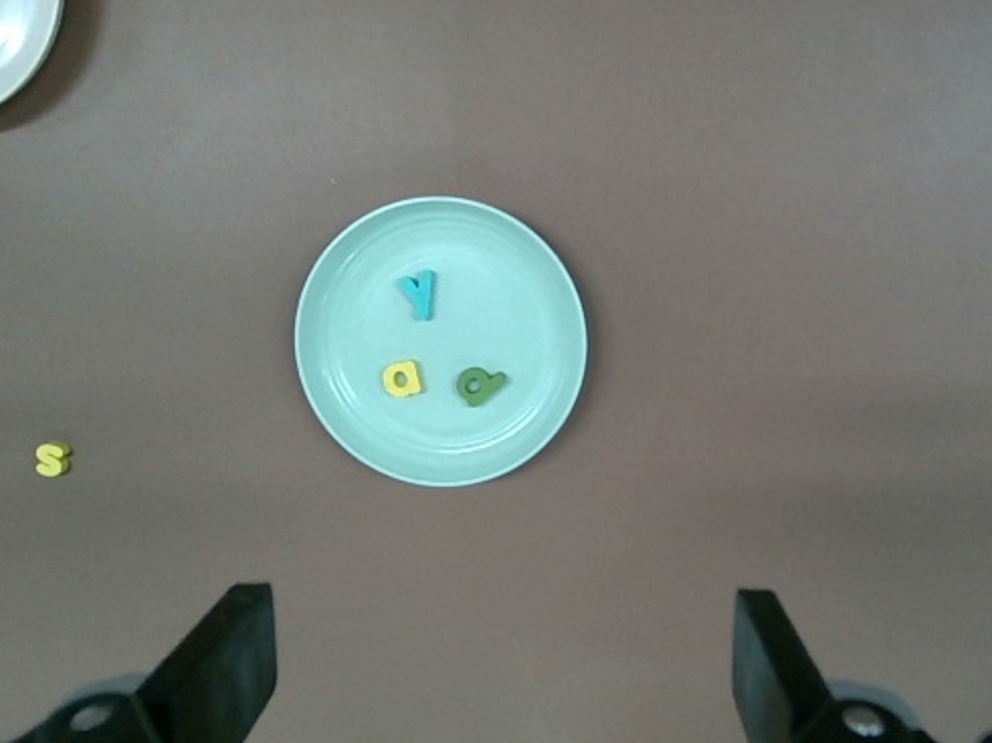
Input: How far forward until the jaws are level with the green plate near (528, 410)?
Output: 38.3 cm
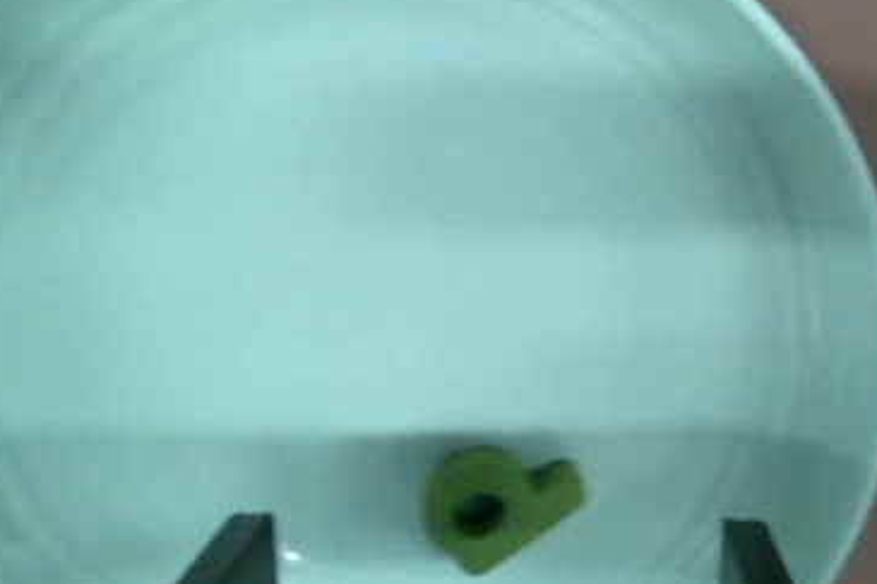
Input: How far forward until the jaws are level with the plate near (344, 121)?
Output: 2.2 cm
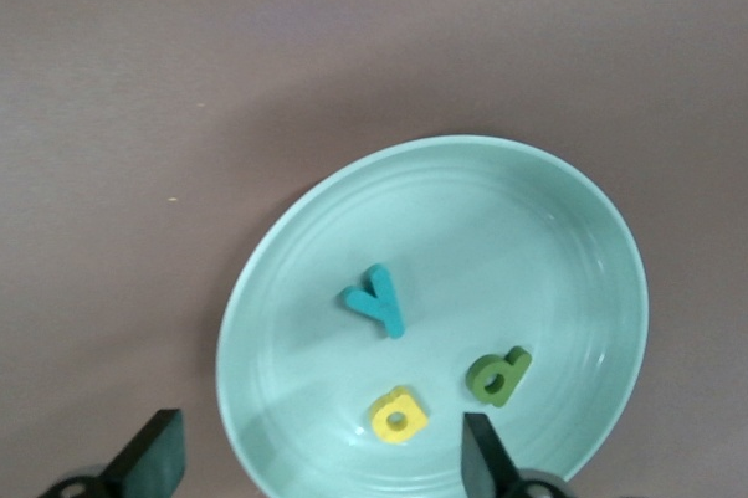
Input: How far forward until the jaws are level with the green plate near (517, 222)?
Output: 6.7 cm
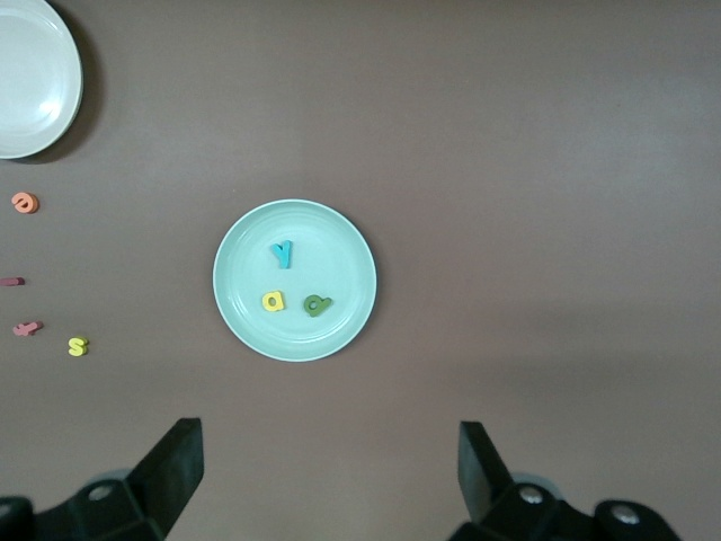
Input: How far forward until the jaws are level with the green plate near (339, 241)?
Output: 38.0 cm
